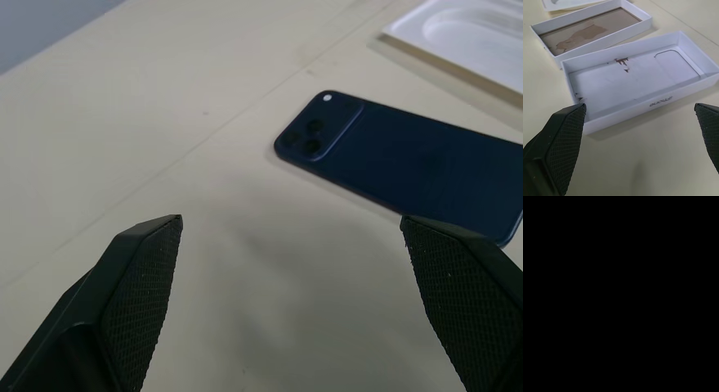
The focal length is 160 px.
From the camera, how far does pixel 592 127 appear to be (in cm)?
16.3

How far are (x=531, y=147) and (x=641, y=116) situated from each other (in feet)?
0.45

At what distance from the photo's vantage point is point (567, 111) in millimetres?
78

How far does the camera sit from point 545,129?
6.6 centimetres

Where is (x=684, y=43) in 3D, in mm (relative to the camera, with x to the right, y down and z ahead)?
(101, -88, 254)

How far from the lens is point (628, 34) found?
265 mm

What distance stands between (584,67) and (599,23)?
117 mm

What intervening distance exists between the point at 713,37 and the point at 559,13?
29.6 cm

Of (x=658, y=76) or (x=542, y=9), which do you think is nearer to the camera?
(x=658, y=76)

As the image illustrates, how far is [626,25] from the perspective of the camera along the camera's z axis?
0.962 feet

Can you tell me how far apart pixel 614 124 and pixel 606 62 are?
0.324 feet

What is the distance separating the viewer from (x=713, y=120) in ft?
0.26

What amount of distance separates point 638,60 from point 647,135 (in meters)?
0.12

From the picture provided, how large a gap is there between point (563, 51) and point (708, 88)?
216mm

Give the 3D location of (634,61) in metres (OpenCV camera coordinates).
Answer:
(0.020, -0.054, 0.240)

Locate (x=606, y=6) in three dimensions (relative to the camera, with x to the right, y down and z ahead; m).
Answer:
(-0.029, -0.176, 0.310)

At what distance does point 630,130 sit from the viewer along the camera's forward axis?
0.571ft

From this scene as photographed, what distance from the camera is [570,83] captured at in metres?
0.21

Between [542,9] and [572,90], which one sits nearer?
[572,90]

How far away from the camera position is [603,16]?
0.31 metres

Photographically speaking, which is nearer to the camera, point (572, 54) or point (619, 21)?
point (572, 54)
